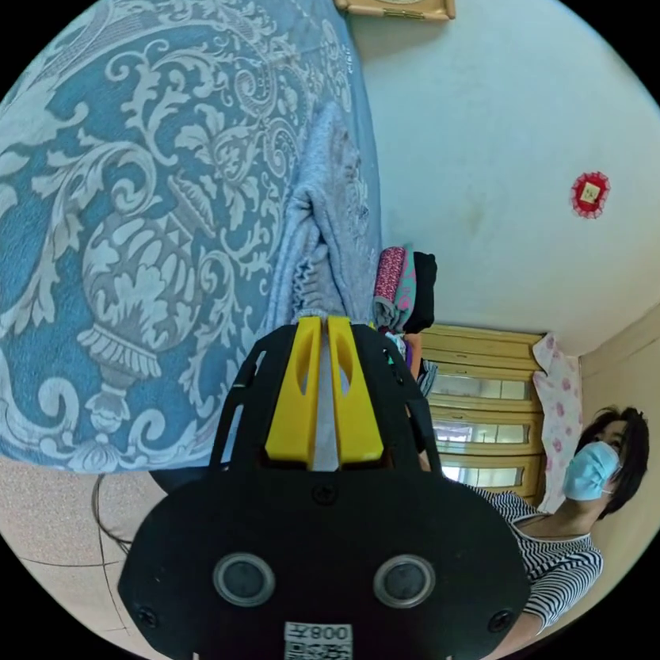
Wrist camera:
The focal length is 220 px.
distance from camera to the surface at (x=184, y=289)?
approximately 11.7cm

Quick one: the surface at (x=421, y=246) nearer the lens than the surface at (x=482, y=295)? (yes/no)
yes

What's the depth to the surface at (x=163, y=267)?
approximately 10.1cm

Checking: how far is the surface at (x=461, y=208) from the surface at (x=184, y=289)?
approximately 130.8cm

